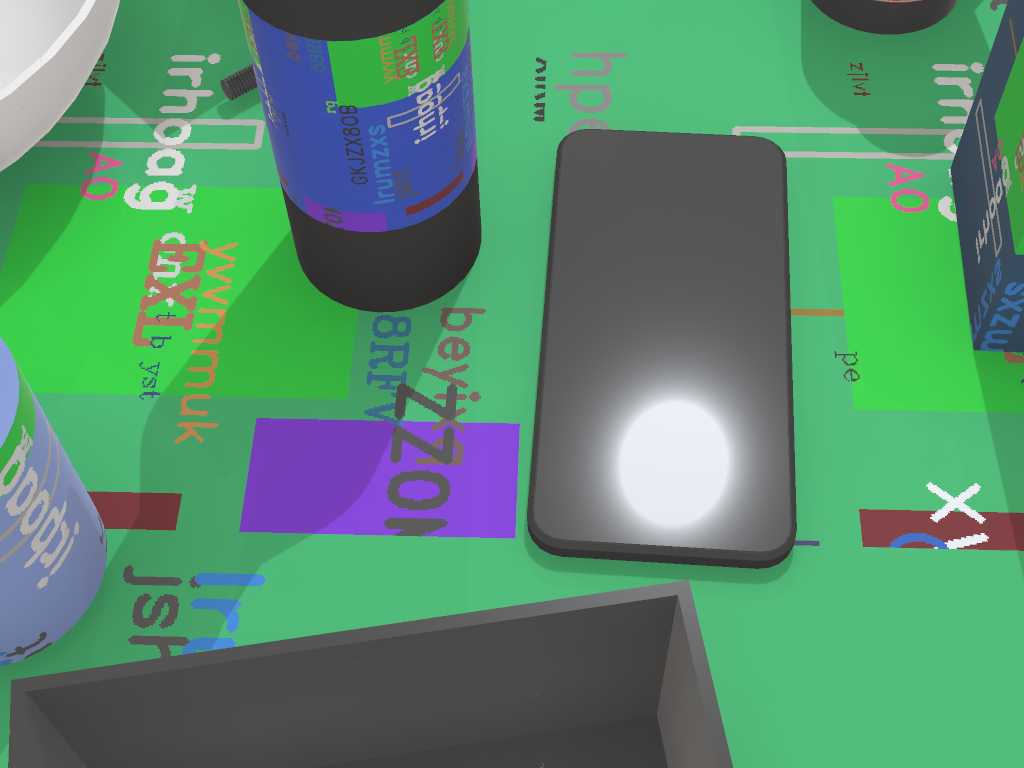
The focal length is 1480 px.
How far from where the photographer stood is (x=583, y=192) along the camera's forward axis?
18.72 inches

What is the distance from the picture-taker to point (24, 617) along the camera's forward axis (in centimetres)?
38.0

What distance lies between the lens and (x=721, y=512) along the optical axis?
1.352 feet

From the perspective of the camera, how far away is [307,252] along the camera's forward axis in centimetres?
45.3

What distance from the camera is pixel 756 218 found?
1.537 feet

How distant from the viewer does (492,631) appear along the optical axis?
0.325 m

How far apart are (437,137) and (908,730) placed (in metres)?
0.202

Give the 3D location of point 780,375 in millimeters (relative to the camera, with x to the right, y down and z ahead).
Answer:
(79, -2, 436)

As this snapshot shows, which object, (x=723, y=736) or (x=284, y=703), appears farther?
(x=284, y=703)

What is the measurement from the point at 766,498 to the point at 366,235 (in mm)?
137

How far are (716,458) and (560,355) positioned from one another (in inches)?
2.23

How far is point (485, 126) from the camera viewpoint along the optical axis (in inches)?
19.80

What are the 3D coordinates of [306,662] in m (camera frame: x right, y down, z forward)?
(-0.045, 0.061, 0.324)

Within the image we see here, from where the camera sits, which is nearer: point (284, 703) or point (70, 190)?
point (284, 703)

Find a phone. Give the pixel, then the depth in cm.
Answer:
[666,353], 44.1 cm

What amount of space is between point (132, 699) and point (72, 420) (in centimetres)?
13.8

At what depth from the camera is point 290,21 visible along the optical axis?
363mm
